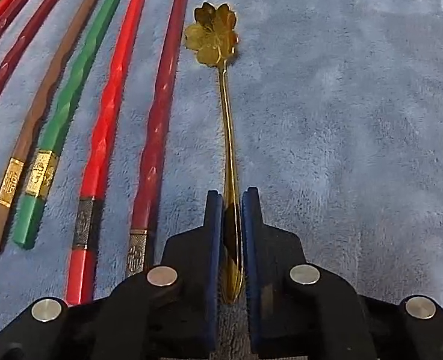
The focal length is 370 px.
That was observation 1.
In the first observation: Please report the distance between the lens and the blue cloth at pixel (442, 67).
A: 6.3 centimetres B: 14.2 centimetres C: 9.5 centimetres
B
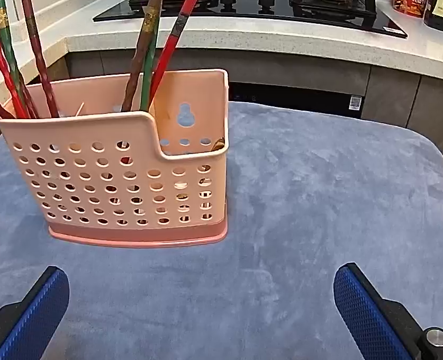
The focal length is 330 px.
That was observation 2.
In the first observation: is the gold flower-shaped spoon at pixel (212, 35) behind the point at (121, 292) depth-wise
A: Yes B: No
A
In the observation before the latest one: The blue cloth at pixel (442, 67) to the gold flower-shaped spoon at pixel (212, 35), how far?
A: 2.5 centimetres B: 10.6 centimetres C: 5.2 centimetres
B
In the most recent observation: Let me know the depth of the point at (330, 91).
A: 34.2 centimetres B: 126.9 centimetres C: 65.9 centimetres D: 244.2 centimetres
C
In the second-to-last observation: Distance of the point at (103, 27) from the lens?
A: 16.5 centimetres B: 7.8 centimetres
A
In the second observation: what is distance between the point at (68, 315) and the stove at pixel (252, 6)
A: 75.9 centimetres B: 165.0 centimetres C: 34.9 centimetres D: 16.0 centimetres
A
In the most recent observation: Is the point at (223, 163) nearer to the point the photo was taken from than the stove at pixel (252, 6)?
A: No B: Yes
B
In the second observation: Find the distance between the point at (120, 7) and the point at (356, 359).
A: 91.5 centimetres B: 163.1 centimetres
A
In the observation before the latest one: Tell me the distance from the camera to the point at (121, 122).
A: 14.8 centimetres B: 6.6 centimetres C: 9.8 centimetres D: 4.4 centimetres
A
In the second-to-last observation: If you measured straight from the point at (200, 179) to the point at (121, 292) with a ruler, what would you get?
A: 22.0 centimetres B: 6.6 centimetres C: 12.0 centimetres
B
